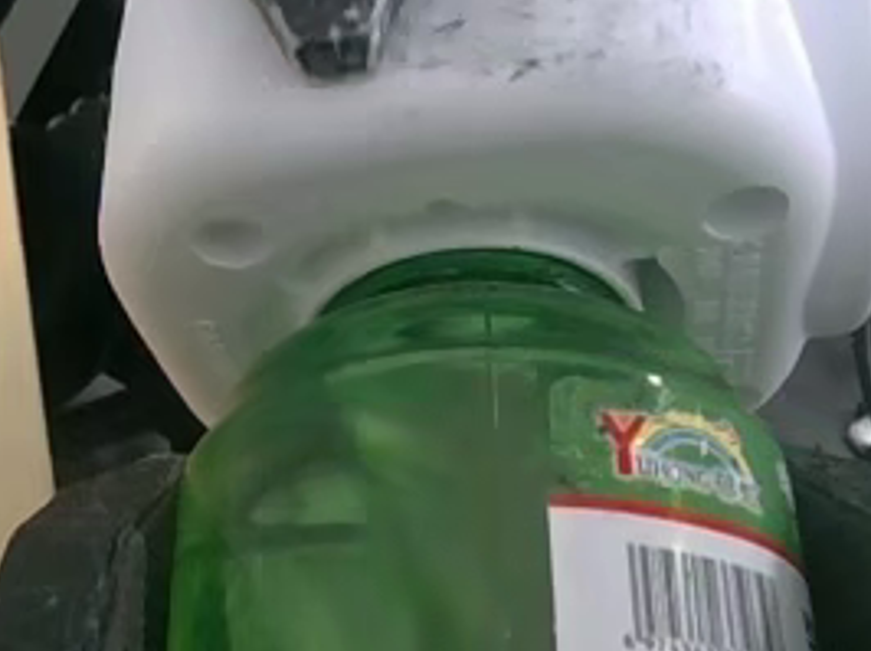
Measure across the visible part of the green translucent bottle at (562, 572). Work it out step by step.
Real size: about 3.7 cm
Opposite edges: (178, 572), (800, 572)
Apparent size = 800 - 178 = 622 px
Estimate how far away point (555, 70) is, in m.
0.082
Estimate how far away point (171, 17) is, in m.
0.088
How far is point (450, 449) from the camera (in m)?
0.071
